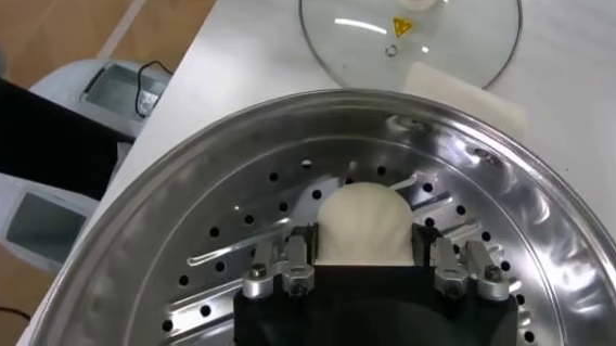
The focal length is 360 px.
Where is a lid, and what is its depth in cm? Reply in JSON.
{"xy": [354, 13], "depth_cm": 44.5}
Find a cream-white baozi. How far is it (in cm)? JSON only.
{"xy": [367, 223], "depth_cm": 23.0}
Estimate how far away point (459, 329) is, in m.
0.127
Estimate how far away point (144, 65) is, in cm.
99.0
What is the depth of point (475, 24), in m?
0.447
